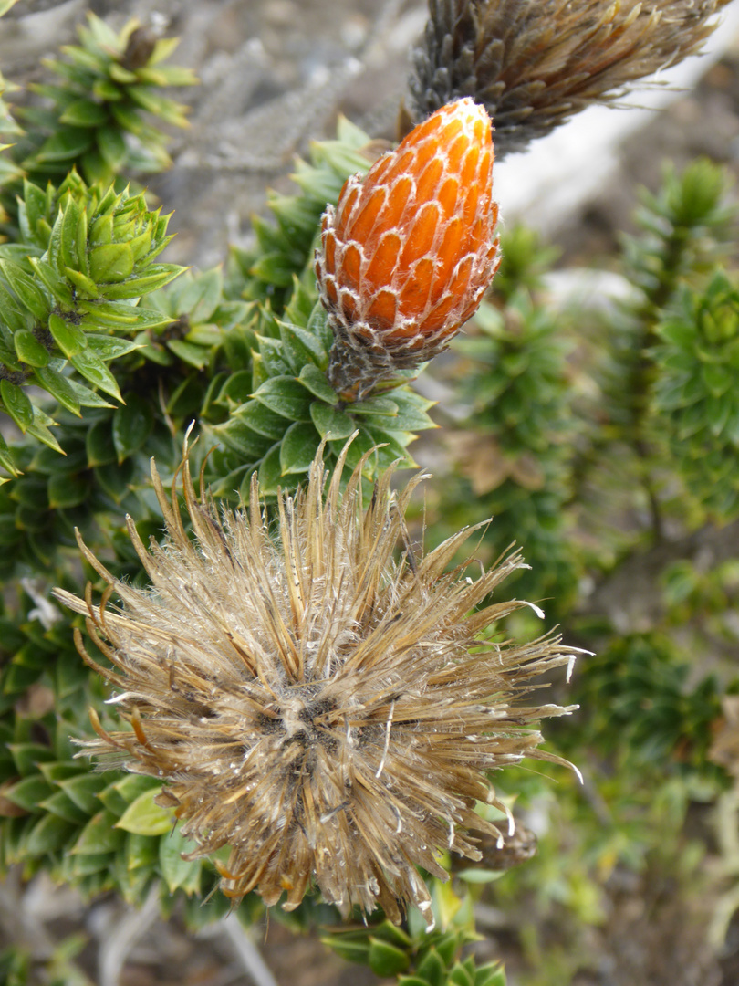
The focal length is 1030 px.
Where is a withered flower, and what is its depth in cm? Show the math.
Location: (317, 692)
Opposite edges: (84, 546), (497, 830)
Span in pixels = √((497 − 84)² + (830 − 546)²) = 501 px
Physical span ≈ 5.2 cm
Depth = focal length × physical span ÷ span in pixels = 1030 × 5.2 ÷ 501 = 10.7 cm
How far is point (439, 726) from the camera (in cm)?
10.6
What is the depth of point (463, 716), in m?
0.107
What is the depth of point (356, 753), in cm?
10.5
